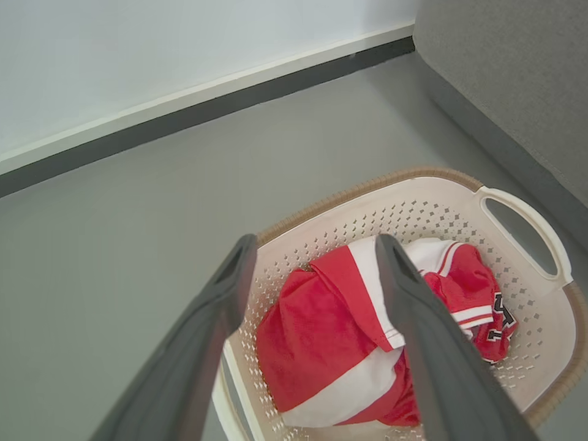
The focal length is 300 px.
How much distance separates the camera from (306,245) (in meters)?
0.335

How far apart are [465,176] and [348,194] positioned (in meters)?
0.127

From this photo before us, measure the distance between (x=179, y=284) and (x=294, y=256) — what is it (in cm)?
18.9

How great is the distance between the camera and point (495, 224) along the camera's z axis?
29.3cm

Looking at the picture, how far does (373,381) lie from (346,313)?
0.235 feet

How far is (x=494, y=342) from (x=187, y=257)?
1.330 feet

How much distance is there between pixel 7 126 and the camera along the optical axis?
0.442 m

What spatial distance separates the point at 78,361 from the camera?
37.7 cm

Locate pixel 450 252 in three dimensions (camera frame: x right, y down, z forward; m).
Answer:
(0.184, 0.037, 0.333)

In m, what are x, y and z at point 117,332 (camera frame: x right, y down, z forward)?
(-0.232, 0.147, 0.394)

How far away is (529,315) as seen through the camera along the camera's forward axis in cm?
27.8

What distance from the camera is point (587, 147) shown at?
0.294 meters

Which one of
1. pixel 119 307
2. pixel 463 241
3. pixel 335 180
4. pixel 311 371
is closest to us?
pixel 311 371

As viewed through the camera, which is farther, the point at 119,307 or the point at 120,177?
the point at 120,177

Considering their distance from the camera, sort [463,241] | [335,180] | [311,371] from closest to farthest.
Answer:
1. [311,371]
2. [463,241]
3. [335,180]

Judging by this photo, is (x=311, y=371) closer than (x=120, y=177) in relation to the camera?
Yes

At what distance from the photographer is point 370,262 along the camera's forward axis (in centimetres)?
32.5

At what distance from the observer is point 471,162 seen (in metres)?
0.488

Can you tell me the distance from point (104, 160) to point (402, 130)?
21.01 inches

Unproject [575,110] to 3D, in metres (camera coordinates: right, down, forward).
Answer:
(0.305, -0.121, 0.293)

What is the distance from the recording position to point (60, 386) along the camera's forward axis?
36.4 centimetres

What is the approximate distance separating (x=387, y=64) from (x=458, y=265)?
1.644 ft

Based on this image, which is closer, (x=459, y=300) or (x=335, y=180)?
(x=459, y=300)
